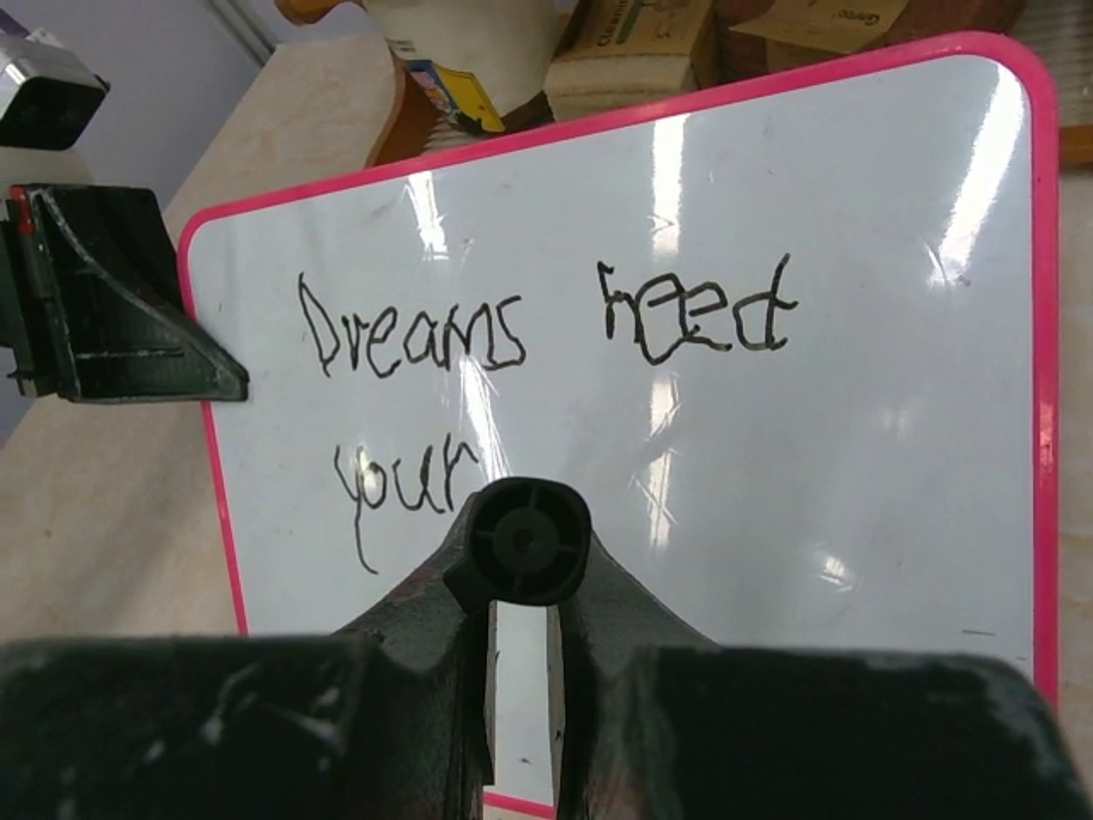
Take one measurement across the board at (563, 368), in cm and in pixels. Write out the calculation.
Real span ≈ 31.2 cm
Edges: (251, 371), (1057, 365)
Apparent span = √((1057 - 251)² + (371 - 365)²) = 806 px
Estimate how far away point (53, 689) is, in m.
0.032
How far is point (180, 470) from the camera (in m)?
0.514
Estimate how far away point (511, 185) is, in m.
0.248
